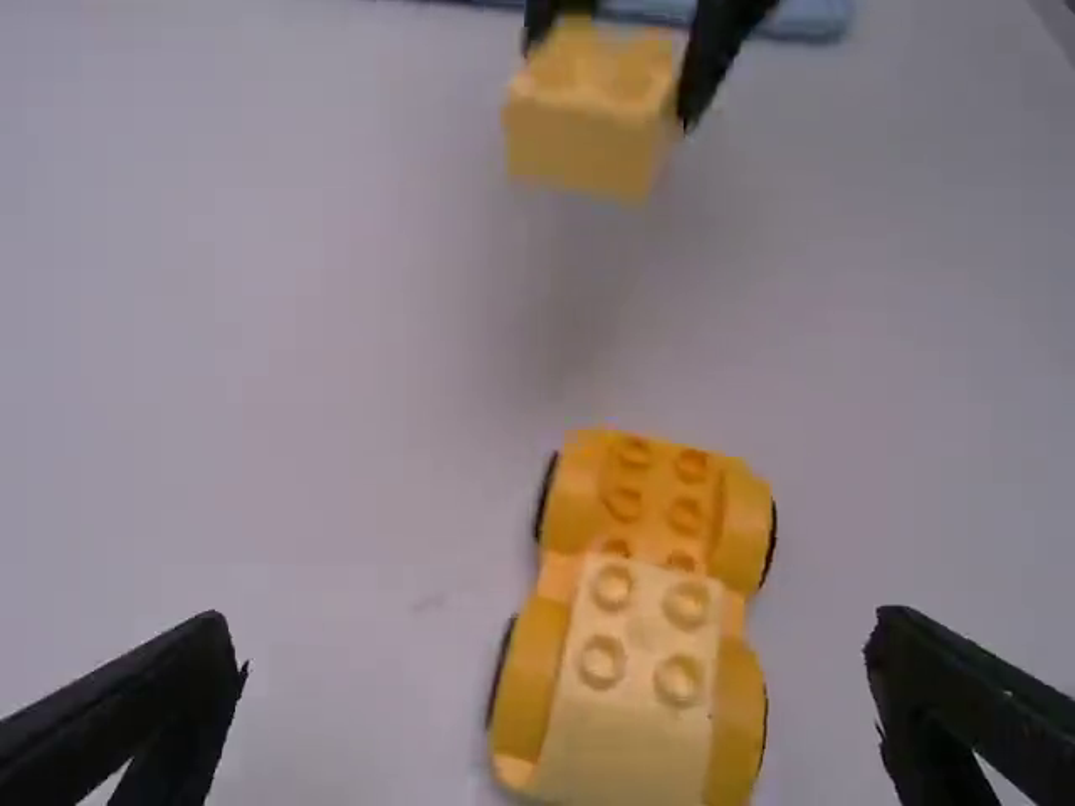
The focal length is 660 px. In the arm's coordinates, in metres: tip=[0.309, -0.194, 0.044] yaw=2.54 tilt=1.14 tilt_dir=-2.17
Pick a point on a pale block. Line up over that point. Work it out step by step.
Pale block: at (637, 724)
Going straight down, the gripper lands at: (560, 723)
Error right in the image ~ 0.015 m
Error up in the image ~ -0.001 m
Image right, in the arm's axes = (cos(yaw), sin(yaw)) = (cos(2.54), sin(2.54)) = (-0.824, 0.566)
Image up, in the arm's axes = (-sin(yaw), cos(yaw)) = (-0.566, -0.824)
Move = error right * image right + error up * image up = 0.015 * (-0.824, 0.566) + (-0.001) * (-0.566, -0.824) = (-0.012, 0.009) m
Goal = tip + move = (0.309, -0.194) + (-0.012, 0.009) = (0.297, -0.185) m
Distance to move = sqrt((-0.012)**2 + 0.009**2) = 0.015 m
Lined up to begin with (within 0.02 m)? 0.015 < 0.02, so yes
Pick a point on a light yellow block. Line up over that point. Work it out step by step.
Light yellow block: at (583, 138)
Going straight down, the gripper lands at: (560, 723)
Error right in the image ~ 0.007 m
Error up in the image ~ 0.090 m
Image right, in the arm's axes = (cos(yaw), sin(yaw)) = (cos(2.54), sin(2.54)) = (-0.824, 0.566)
Image up, in the arm's axes = (-sin(yaw), cos(yaw)) = (-0.566, -0.824)
Move = error right * image right + error up * image up = 0.007 * (-0.824, 0.566) + 0.090 * (-0.566, -0.824) = (-0.057, -0.070) m
Goal = tip + move = (0.309, -0.194) + (-0.057, -0.070) = (0.252, -0.264) m
Distance to move = sqrt((-0.057)**2 + (-0.070)**2) = 0.090 m
Lined up to begin with (within 0.02 m)? 0.090 >= 0.02, so no
